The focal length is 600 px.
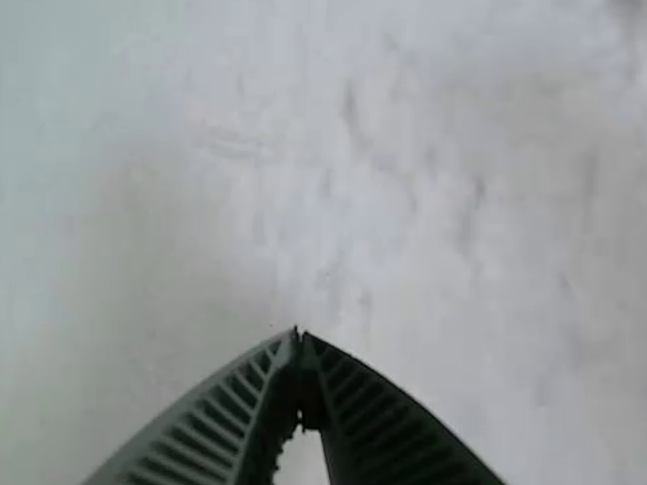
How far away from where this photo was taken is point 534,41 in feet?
0.562

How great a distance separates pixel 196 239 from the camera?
18.3 cm

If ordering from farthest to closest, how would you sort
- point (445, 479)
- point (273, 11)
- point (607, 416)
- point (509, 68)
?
point (273, 11) > point (509, 68) > point (607, 416) > point (445, 479)

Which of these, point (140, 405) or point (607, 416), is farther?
point (140, 405)

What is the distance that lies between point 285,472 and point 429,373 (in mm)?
46

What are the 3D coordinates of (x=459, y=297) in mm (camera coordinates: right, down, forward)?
(36, 15, 161)

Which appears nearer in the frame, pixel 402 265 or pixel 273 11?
pixel 402 265

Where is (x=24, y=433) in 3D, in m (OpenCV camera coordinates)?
(-0.090, 0.057, 0.183)

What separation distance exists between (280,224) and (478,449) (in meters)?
0.080

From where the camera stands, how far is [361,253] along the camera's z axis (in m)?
0.170

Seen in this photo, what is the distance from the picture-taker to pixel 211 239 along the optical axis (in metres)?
0.182

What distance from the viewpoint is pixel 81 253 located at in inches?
7.55

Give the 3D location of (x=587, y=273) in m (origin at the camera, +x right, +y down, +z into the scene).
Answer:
(0.067, 0.008, 0.154)

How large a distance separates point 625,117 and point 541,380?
72 mm

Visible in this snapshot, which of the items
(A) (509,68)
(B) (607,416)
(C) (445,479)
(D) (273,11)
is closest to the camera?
(C) (445,479)

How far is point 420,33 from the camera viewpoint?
181 millimetres

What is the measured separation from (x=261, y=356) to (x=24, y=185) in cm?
12.6

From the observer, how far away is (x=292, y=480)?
0.527ft

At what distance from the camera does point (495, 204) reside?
16.4 centimetres

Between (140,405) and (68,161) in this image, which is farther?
(68,161)

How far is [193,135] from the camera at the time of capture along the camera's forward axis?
191 millimetres

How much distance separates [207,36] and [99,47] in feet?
0.132

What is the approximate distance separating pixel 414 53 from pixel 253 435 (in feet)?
0.411
